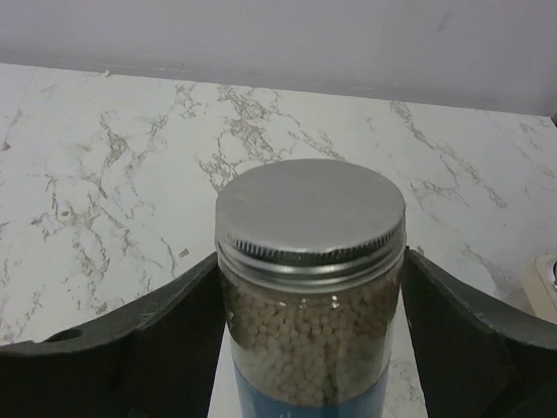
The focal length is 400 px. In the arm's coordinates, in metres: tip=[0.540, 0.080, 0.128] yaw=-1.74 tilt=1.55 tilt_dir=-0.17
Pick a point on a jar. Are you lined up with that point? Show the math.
Jar: pixel (310, 231)
Going straight down, the gripper lands at: (316, 259)
Gap right in the image ≈ -0.011 m
Gap up in the image ≈ -0.019 m, after correcting for the viewing angle (in raw pixels, the point is above the landing spot)
Image right, in the arm's axes = (cos(yaw), sin(yaw)) = (cos(-1.74), sin(-1.74)) = (-0.168, -0.986)
Image up, in the arm's axes = (-sin(yaw), cos(yaw)) = (0.986, -0.168)
Move = gap right × image right + gap up × image up = -0.011 × (-0.168, -0.986) + (-0.019) × (0.986, -0.168) = (-0.017, 0.014) m
Target = tip + move = (0.540, 0.080) + (-0.017, 0.014) = (0.523, 0.094) m
Length of the move = √((-0.017)² + 0.014²) = 0.022 m
Lined up (within 0.02 m)? 0.022 ≥ 0.02, so no
